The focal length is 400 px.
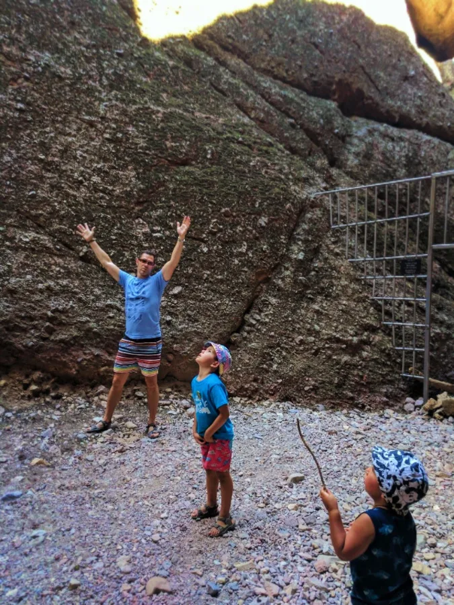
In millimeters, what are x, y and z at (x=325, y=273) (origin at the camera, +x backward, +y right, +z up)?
(-5602, 1398, 404)

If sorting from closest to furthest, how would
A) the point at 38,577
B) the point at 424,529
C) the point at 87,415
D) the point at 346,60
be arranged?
the point at 38,577 → the point at 424,529 → the point at 87,415 → the point at 346,60

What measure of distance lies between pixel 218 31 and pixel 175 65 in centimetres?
144

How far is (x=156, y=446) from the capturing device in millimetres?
3684

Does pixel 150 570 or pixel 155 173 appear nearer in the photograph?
pixel 150 570

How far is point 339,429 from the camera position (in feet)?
14.0

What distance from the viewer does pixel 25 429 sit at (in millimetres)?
3684

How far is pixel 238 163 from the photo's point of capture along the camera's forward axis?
18.5ft

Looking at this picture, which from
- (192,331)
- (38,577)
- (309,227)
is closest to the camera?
(38,577)

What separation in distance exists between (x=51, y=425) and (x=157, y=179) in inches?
125

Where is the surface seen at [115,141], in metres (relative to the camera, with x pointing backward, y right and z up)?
(-4.98, -1.40, 2.03)

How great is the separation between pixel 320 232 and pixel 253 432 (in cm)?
312

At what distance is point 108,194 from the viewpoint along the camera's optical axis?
15.9 ft

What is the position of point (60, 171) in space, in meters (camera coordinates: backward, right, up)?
(-4.66, -1.95, 1.55)

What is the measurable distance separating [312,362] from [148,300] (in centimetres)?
242

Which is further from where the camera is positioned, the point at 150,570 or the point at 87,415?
the point at 87,415

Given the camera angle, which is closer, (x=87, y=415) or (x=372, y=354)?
(x=87, y=415)

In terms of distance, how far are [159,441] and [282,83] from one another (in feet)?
20.8

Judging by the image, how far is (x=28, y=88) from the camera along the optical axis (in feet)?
15.4

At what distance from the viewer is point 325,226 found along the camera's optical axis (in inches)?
231

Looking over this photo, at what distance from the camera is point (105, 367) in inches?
177

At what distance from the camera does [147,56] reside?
5613 millimetres

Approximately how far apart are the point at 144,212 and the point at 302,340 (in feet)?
8.57
